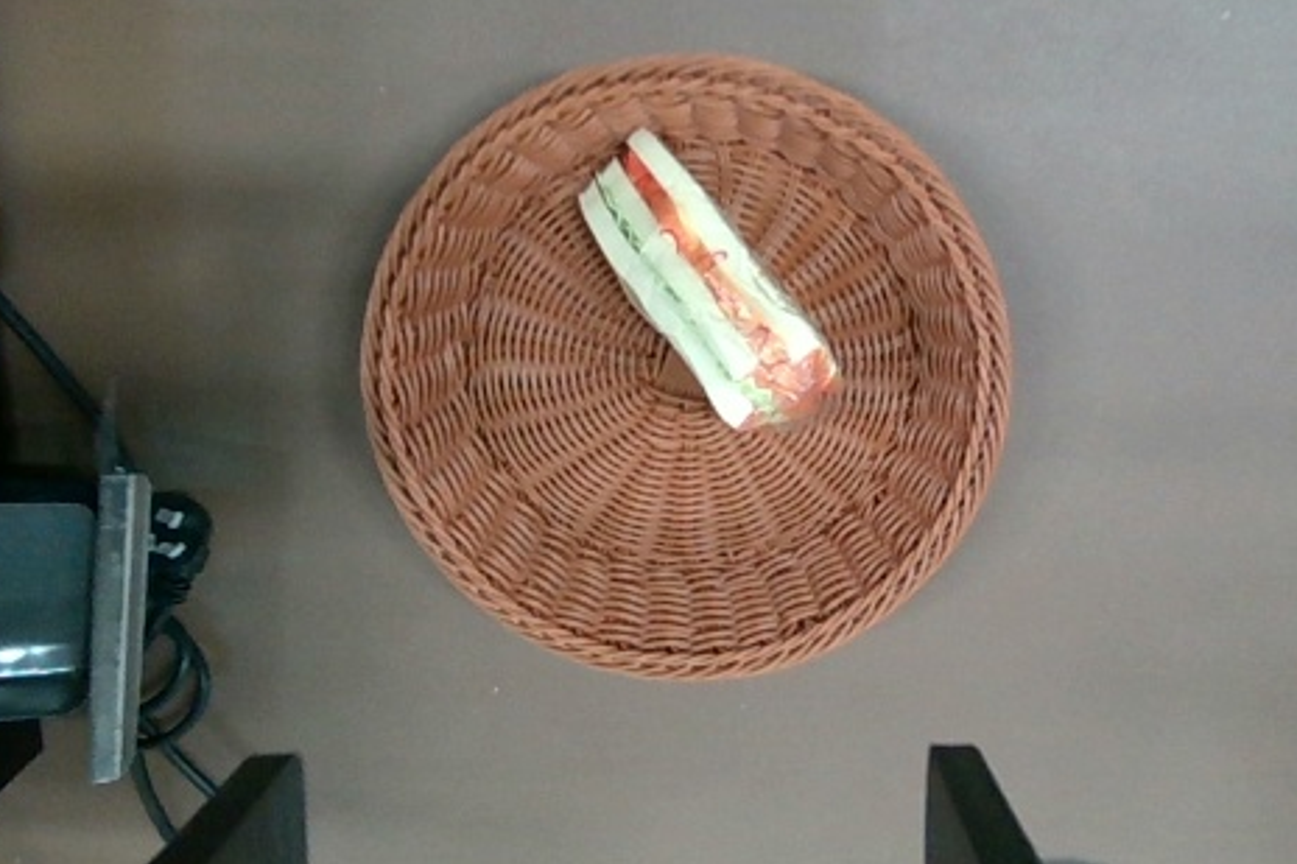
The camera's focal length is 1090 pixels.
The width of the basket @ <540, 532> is twelve inches.
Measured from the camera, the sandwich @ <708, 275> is seventeen inches away.
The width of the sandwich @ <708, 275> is two inches.
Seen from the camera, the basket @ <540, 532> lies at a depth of twenty-one inches.
